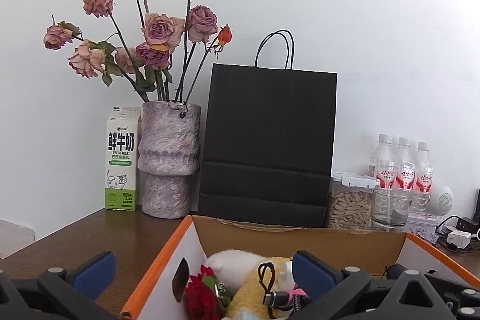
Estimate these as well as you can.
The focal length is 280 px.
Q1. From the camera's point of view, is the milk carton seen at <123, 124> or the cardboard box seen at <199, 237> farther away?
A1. the milk carton

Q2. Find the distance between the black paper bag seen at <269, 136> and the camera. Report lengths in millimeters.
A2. about 520 millimeters

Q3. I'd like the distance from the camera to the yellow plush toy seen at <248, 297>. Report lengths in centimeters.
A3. about 22.3 centimeters

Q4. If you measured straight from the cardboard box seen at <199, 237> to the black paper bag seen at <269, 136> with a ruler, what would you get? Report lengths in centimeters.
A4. about 25.8 centimeters

